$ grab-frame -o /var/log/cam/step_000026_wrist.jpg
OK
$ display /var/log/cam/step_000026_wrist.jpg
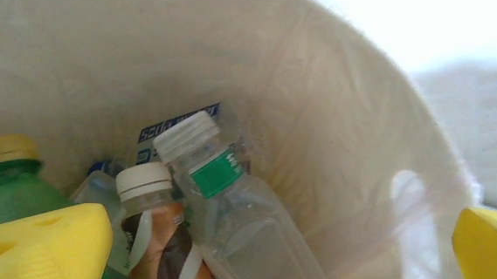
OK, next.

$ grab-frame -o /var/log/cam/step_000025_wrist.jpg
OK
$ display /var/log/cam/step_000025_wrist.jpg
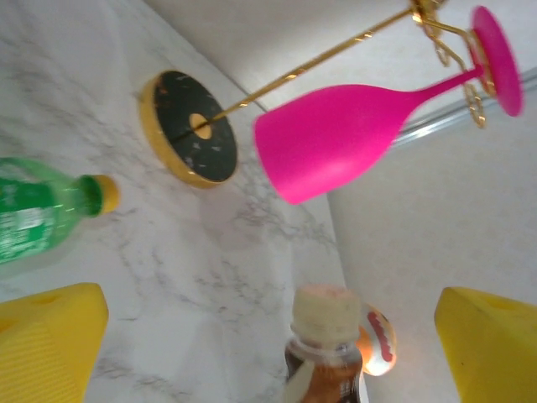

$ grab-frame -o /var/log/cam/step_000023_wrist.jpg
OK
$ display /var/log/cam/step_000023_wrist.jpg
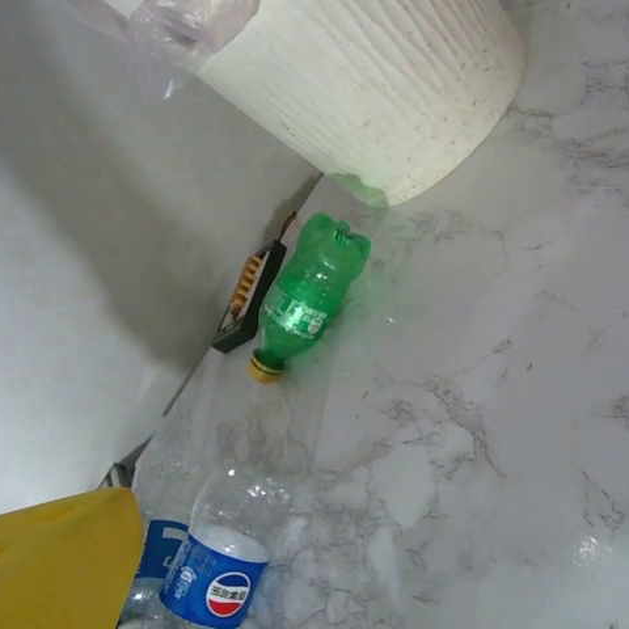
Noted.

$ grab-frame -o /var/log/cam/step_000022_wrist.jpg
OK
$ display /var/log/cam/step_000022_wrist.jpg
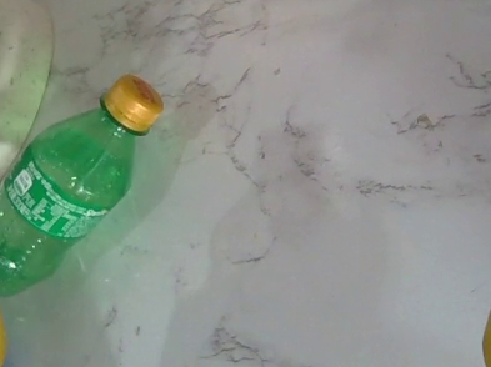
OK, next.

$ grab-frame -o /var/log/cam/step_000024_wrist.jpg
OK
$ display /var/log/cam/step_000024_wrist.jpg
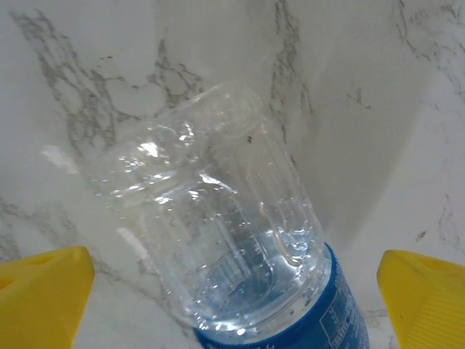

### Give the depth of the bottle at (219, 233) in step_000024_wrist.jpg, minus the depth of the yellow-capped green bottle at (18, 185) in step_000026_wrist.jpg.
-3.9 centimetres

